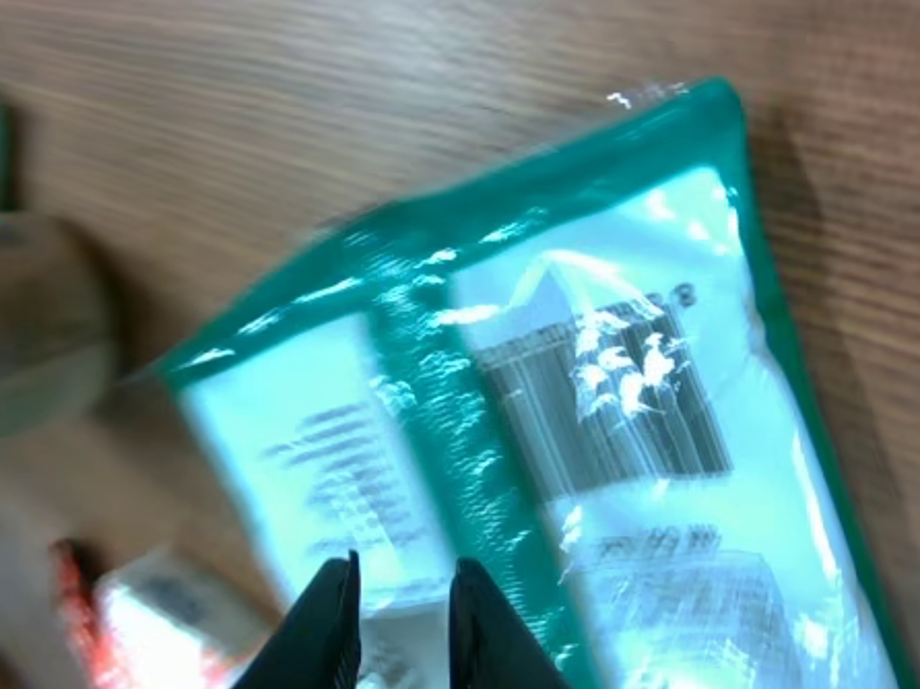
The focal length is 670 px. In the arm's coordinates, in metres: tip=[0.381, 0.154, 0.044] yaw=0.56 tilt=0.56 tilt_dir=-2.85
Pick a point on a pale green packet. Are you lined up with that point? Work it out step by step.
Pale green packet: pixel (500, 388)
Going straight down, the gripper lands at: (495, 496)
Offset right in the image ~ 0.000 m
Offset up in the image ~ 0.020 m
Image right, in the arm's axes = (cos(yaw), sin(yaw)) = (cos(0.56), sin(0.56)) = (0.847, 0.531)
Image up, in the arm's axes = (-sin(yaw), cos(yaw)) = (-0.531, 0.847)
Move = offset right * image right + offset up * image up = 0.000 * (0.847, 0.531) + 0.020 * (-0.531, 0.847) = (-0.011, 0.017) m
New position = tip + move = (0.381, 0.154) + (-0.011, 0.017) = (0.370, 0.171) m
Length of the move = sqrt((-0.011)**2 + 0.017**2) = 0.02025 m
Lined up (within 0.02 m)? 0.02025 >= 0.02, so no
